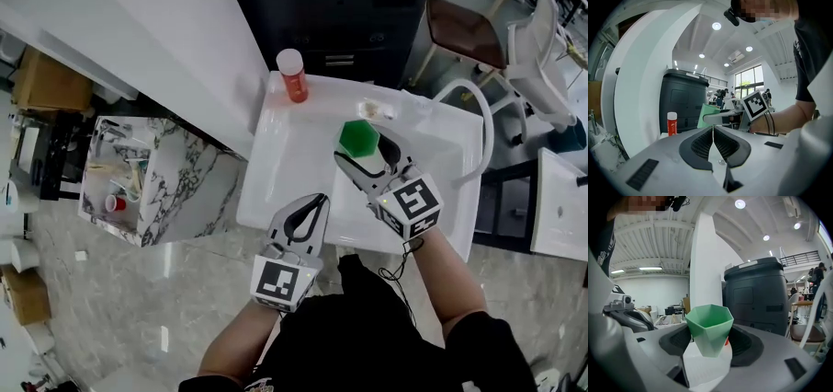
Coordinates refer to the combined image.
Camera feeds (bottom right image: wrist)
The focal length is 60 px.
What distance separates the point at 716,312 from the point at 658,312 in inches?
167.55

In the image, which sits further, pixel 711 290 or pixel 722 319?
pixel 711 290

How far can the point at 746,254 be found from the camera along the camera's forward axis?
4409mm

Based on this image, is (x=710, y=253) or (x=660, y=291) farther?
(x=660, y=291)

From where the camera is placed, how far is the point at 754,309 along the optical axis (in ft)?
1.111

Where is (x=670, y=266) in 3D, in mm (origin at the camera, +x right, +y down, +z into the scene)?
(-2149, -1508, 2519)

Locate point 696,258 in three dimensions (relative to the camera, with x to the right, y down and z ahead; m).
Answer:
(-0.105, -0.273, 0.396)

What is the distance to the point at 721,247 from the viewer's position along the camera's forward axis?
180.2cm

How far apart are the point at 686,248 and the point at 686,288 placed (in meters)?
2.634

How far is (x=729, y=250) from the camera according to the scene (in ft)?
6.756

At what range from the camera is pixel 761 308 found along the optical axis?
1.009 feet

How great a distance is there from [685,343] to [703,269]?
0.439 m

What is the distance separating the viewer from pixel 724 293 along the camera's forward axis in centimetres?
59.4

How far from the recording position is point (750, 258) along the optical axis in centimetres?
439.6

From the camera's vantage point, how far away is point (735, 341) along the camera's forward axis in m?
0.063

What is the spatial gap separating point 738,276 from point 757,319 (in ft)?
1.146

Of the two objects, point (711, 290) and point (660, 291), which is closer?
point (711, 290)

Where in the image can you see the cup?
(709, 327)
